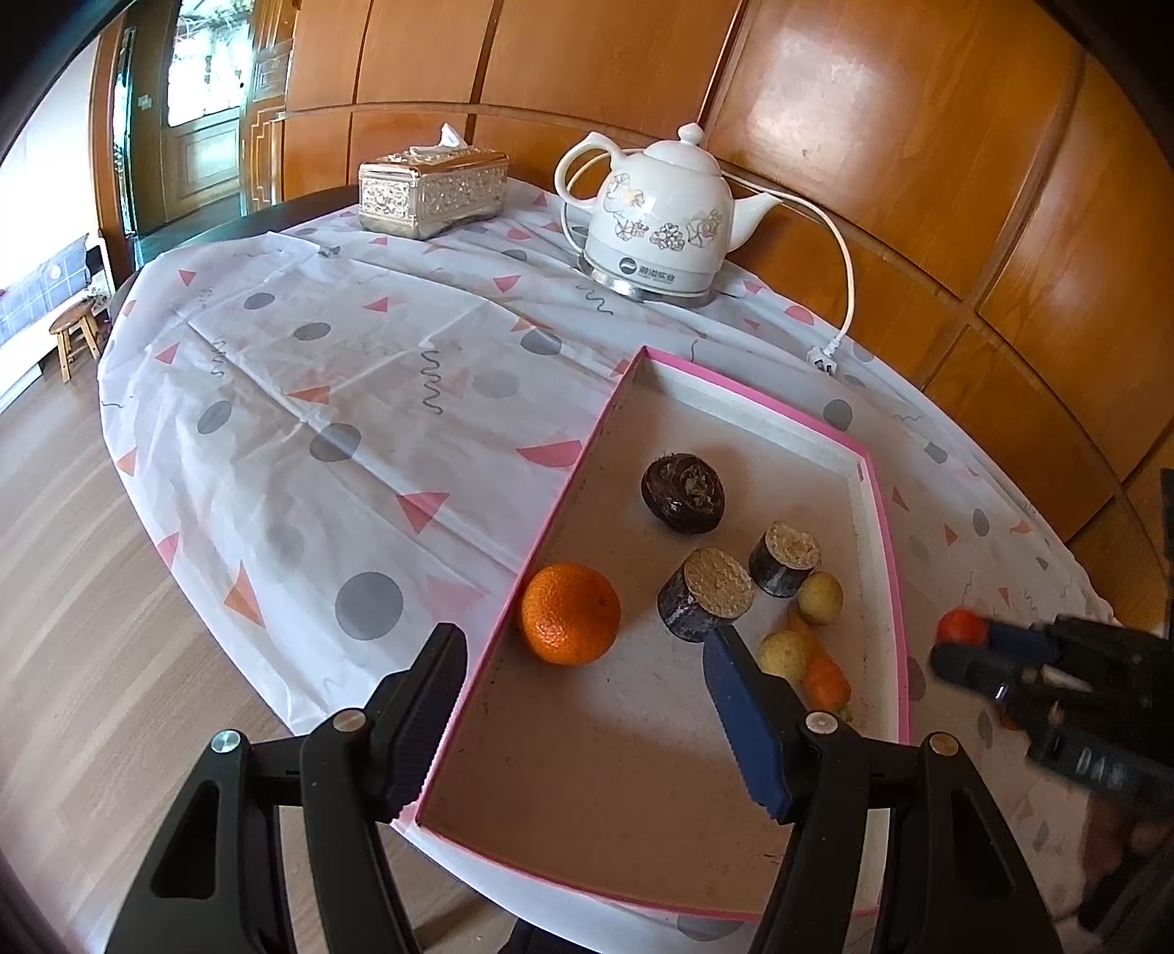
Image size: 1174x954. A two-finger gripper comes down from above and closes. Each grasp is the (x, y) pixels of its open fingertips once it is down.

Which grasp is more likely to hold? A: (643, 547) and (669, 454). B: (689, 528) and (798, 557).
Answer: A

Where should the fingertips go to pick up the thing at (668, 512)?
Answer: [[623, 473], [732, 536]]

